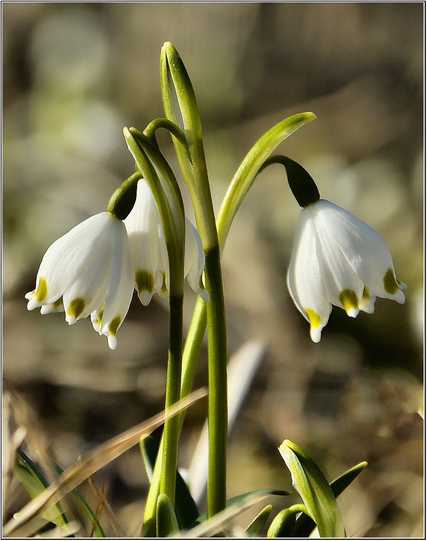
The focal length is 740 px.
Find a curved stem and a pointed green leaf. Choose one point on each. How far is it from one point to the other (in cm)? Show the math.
Curved stem: at (171, 399), depth ≈ 14.0 cm
Pointed green leaf: at (253, 169), depth ≈ 14.7 cm
Difference across the image ≈ 4.7 cm
Depth difference = 14.7 - 14.0 = 0.7 cm
Distance = √(difference across the image² + depth difference²) = √(4.7² + 0.7²) = 4.8 cm
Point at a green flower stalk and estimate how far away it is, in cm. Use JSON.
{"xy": [208, 236], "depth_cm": 14.2}
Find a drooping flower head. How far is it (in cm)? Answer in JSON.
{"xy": [337, 264], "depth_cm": 14.3}
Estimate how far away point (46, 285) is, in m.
0.140
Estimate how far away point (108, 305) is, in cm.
13.9
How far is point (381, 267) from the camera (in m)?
0.142
